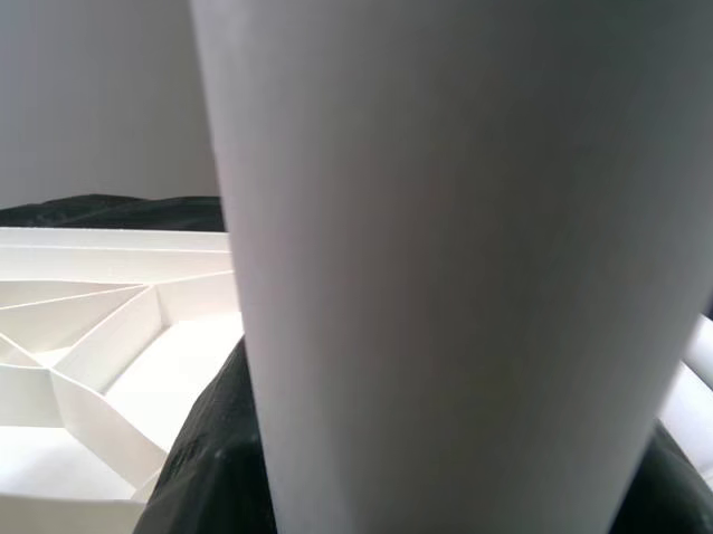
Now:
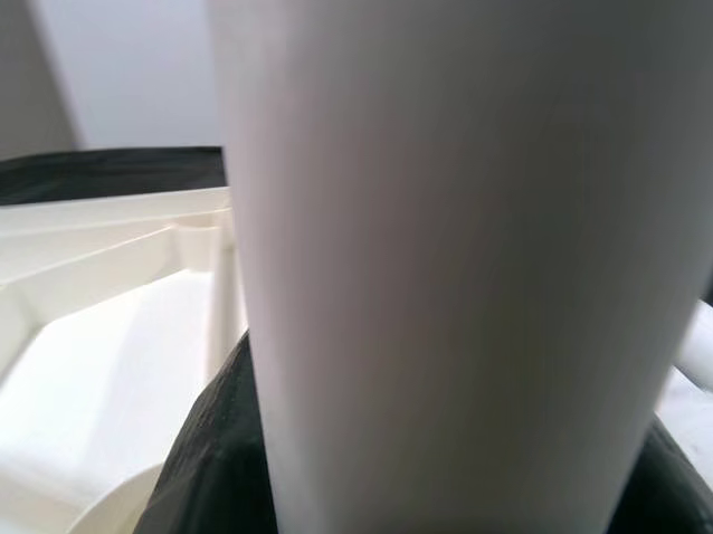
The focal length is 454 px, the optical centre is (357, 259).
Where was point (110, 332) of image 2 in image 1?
[227, 339]
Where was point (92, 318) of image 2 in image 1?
[215, 326]
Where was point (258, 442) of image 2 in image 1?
on the gripper
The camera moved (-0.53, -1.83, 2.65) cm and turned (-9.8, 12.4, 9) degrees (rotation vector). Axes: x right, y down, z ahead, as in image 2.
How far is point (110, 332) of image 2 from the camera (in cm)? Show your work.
In image 1: (227, 339)
Lens distortion: small
Corrected for the turn = (227, 339) rotated by (9.8, -12.4, -9) degrees = (125, 293)
Disparity in y = 293 - 332 = -39 px
Pixels from centre = 293 - 259 = 34 px
Depth = (focal length * move down - pixels from centre * move ahead) / disparity = (454 * (-1.83) - 34 * 2.65) / (-39) = (-830.82 - 90.1) / (-39) = -920.92 / (-39) = 23.6 cm
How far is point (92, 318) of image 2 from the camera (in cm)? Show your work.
In image 1: (215, 326)
Lens distortion: small
Corrected for the turn = (215, 326) rotated by (9.8, -12.4, -9) degrees = (108, 282)
Disparity in y = 282 - 318 = -36 px
Pixels from centre = 282 - 259 = 23 px
Depth = (focal length * move down - pixels from centre * move ahead) / disparity = (454 * (-1.83) - 23 * 2.65) / (-36) = (-830.82 - 60.95) / (-36) = -891.77 / (-36) = 24.8 cm
